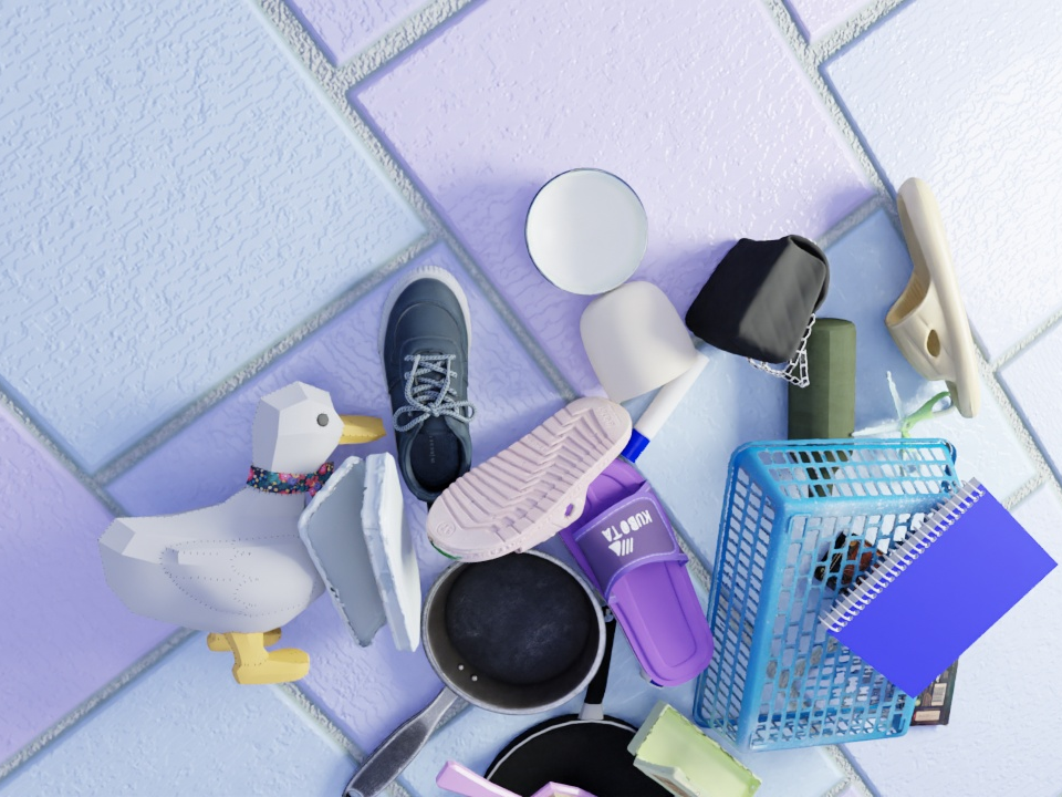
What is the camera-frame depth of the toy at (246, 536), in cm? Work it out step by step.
Edge pixels: (328, 391), (234, 678)
Actual size across the line of sight ~ 27.1 cm
Apparent size = sqrt((328 - 234)**2 + (678 - 391)**2) = 302 px
Focal length ~ 1020 px
Distance from the camera = focal length * actual size / apparent size = 1020 * 27.1 / 302 = 91.5 cm
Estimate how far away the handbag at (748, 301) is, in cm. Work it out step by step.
Edge pixels: (684, 317), (809, 378)
Actual size across the line of sight ~ 13.6 cm
Apparent size = sqrt((809 - 684)**2 + (378 - 317)**2) = 139 px
Distance from the camera = focal length * actual size / apparent size = 1020 * 13.6 / 139 = 99.8 cm
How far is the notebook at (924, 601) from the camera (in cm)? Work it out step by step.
Edge pixels: (862, 660), (1015, 519)
Actual size across the line of sight ~ 21.2 cm
Apparent size = sqrt((1015 - 862)**2 + (660 - 519)**2) = 208 px
Distance from the camera = focal length * actual size / apparent size = 1020 * 21.2 / 208 = 104.0 cm
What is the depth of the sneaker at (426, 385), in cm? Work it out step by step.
Edge pixels: (423, 268), (432, 503)
Actual size across the line of sight ~ 22.1 cm
Apparent size = sqrt((432 - 423)**2 + (503 - 268)**2) = 235 px
Distance from the camera = focal length * actual size / apparent size = 1020 * 22.1 / 235 = 95.9 cm
